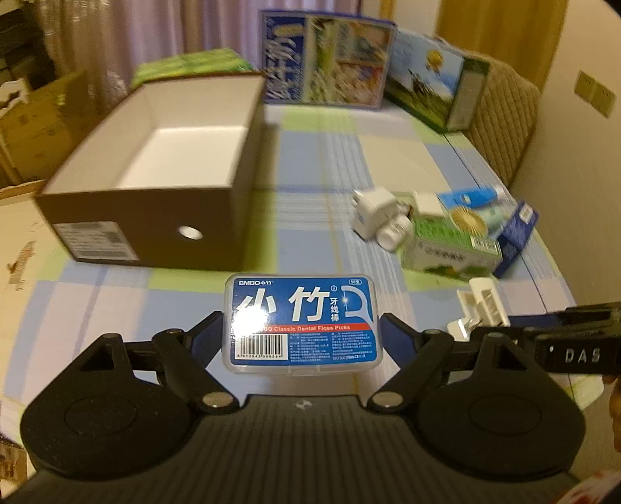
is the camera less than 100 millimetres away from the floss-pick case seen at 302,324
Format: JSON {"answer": false}
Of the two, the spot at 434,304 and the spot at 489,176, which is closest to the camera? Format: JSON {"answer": "spot at 434,304"}
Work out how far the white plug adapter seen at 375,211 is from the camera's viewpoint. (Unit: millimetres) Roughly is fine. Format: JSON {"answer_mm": 322}
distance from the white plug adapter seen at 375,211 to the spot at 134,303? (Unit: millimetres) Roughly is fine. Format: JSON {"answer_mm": 288}
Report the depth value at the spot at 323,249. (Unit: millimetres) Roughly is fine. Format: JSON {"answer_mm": 345}
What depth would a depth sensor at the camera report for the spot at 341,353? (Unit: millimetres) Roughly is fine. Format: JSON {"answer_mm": 134}
